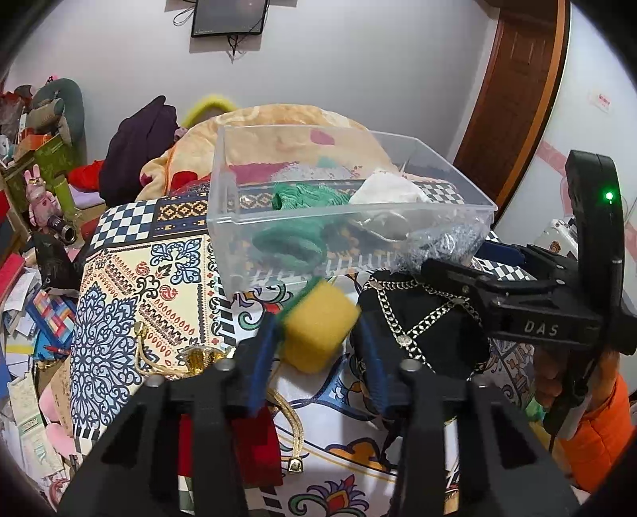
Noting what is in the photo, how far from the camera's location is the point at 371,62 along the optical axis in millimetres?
1253

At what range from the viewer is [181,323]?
15.3 centimetres

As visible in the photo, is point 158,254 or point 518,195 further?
point 518,195

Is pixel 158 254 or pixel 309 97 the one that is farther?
pixel 309 97

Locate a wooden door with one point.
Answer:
(514,100)

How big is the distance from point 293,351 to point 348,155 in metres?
0.250

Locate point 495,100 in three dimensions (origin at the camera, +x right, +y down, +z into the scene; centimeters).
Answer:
(153.3, -135.6, 137.3)

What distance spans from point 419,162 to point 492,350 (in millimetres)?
251

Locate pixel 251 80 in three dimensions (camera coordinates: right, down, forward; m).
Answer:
(-0.409, -1.059, 1.145)

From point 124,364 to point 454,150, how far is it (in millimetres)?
2661

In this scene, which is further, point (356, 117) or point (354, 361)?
point (356, 117)

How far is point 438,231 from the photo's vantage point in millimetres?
182

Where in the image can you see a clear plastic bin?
(279, 239)

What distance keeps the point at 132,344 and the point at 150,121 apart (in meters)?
0.820

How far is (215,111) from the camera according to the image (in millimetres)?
1199

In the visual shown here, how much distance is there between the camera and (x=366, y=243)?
0.178 m

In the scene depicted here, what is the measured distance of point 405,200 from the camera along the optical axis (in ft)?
0.733

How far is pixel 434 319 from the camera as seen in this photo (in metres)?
0.134

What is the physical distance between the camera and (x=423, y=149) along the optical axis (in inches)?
11.12
